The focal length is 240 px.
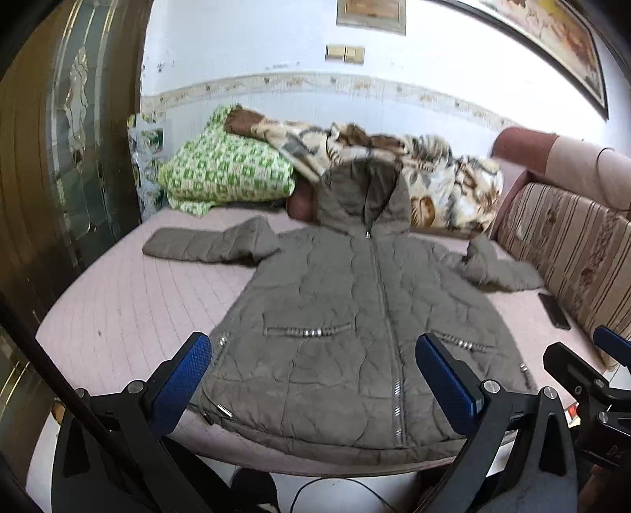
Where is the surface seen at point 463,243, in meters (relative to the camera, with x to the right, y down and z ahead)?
(0.553, -0.077, 0.780)

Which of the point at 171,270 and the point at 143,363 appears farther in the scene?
the point at 171,270

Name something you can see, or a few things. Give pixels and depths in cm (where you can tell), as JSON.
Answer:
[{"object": "bed cover", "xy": [130, 299], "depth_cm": 39.5}, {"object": "coat", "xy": [355, 328], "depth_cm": 35.9}, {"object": "pillow", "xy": [225, 173], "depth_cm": 72.4}, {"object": "door", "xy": [47, 158]}]

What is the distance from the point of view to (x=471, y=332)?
0.346 m

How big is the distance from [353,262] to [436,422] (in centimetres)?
38.3

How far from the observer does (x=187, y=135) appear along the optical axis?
38.58 inches

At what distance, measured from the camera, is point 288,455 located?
0.220 m

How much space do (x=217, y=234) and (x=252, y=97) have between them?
72.4 centimetres

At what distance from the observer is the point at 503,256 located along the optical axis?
715mm

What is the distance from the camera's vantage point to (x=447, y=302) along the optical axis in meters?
0.423

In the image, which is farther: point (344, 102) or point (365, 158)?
point (344, 102)

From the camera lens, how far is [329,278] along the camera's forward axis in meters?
0.476

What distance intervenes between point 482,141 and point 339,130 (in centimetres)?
75.7

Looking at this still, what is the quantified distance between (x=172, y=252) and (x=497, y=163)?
1.318 metres

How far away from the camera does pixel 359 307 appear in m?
0.403

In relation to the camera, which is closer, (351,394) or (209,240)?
(351,394)

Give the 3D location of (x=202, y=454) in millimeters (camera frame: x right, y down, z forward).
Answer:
(-139, 236, 209)

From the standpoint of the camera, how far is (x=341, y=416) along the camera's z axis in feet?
0.767
